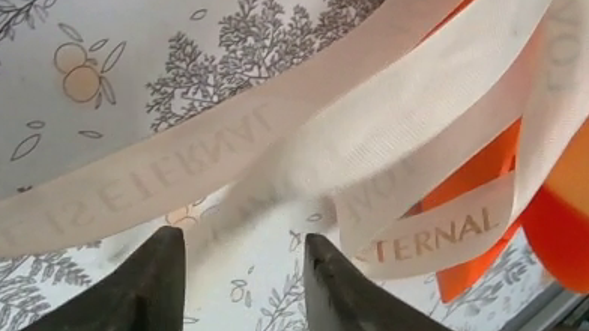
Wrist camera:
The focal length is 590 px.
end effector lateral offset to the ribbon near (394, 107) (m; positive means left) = -0.04
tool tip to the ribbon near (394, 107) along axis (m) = 0.03
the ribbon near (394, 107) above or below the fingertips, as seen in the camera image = above
